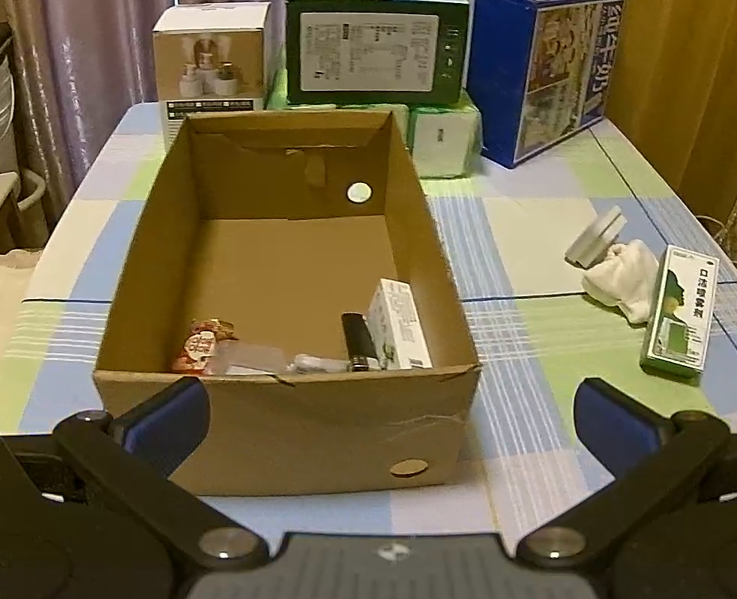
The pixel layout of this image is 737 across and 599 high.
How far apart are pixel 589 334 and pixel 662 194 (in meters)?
0.33

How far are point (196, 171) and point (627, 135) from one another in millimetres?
775

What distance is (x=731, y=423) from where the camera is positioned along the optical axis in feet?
1.35

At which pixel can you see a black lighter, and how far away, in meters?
[358,341], 0.457 meters

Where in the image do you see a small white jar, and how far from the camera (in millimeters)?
[592, 240], 531 millimeters

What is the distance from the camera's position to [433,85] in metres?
0.60

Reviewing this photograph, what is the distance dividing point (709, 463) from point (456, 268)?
49.0 centimetres

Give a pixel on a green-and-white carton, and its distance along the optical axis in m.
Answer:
(682, 311), 0.448 m

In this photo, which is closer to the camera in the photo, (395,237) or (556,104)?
(395,237)

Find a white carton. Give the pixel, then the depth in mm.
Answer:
(401,322), 433 mm

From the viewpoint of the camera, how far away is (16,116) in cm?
142.6

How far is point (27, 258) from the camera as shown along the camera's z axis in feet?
3.04

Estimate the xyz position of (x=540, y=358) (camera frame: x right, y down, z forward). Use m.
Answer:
(0.150, 0.054, 0.474)

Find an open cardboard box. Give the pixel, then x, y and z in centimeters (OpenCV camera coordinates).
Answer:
[289,431], at (-4.5, 7.5, 31.1)

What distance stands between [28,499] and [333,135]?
20.12 inches

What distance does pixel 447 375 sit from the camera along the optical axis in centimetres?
29.3

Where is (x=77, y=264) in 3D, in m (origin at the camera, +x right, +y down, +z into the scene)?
(-0.306, -0.031, 0.533)

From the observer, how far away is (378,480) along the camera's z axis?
0.36 meters

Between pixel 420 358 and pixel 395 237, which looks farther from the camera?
pixel 395 237

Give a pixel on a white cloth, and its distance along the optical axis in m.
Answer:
[618,277], 0.499 m

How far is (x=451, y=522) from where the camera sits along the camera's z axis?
358 mm

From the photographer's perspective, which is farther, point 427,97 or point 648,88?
point 648,88

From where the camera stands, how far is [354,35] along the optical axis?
21.90 inches
